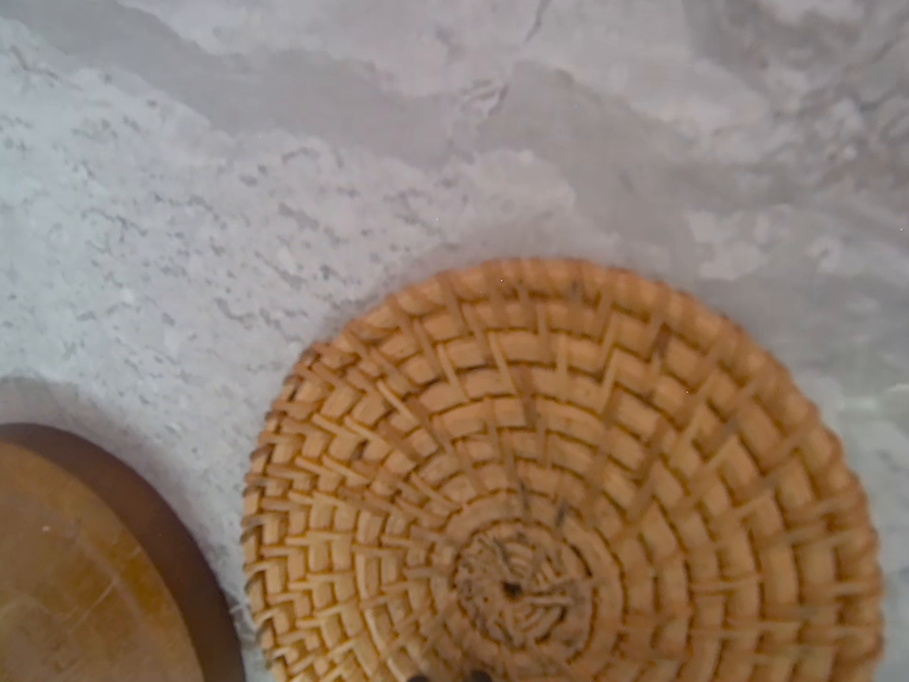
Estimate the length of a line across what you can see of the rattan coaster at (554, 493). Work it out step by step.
Actual span ≈ 10.4 cm
Edge pixels: (249, 578), (877, 565)
Apparent span = sqrt((877 - 249)^2 + (578 - 565)^2) = 628 px
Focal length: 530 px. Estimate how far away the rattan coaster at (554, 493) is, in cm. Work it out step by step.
Depth = focal length * actual span / apparent span = 530 * 10.4 / 628 = 8.8 cm
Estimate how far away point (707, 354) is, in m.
0.077
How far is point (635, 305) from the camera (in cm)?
7.8
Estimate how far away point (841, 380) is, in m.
0.080
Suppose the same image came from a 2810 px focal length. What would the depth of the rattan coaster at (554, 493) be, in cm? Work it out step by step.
Depth = focal length * actual span / apparent span = 2810 * 10.4 / 628 = 46.5 cm
